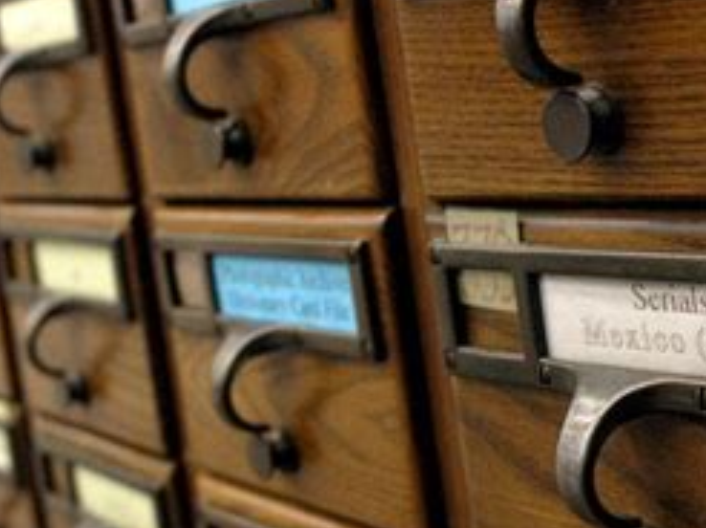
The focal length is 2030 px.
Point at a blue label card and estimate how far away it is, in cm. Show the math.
Pixel: (285, 291)
Edge pixels: (210, 276), (354, 302)
Size in pixels = √((354 − 210)² + (302 − 276)²) = 146 px
Real size ≈ 5.6 cm
Depth = focal length × real size / size in pixels = 2030 × 5.6 / 146 = 77.9 cm
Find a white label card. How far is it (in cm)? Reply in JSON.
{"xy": [690, 328], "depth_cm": 60.2}
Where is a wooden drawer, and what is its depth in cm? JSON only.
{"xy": [658, 12], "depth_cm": 58.3}
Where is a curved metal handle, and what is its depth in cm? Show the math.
Pixel: (182, 90)
Edge pixels: (196, 15), (222, 162)
Size in pixels = √((222 − 196)² + (162 − 15)²) = 149 px
Real size ≈ 5.5 cm
Depth = focal length × real size / size in pixels = 2030 × 5.5 / 149 = 74.9 cm
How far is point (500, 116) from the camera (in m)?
0.647
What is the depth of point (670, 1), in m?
0.579
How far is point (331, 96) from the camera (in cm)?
72.5
